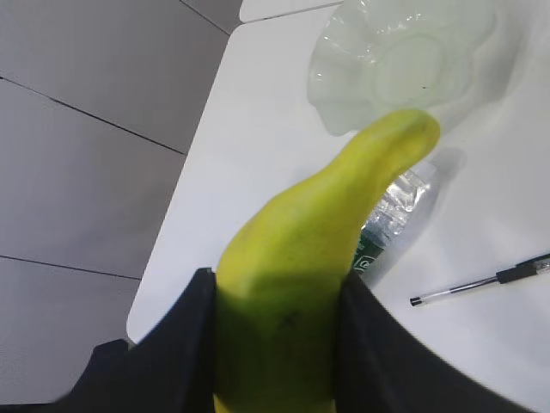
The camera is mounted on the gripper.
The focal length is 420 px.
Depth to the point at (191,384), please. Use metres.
0.070 metres.

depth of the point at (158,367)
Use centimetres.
7.1 centimetres.

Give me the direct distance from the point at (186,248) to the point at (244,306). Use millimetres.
665 millimetres.

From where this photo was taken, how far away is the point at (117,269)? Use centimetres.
125.8 centimetres.

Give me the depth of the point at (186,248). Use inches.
28.9 inches.

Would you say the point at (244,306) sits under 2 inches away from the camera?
No.

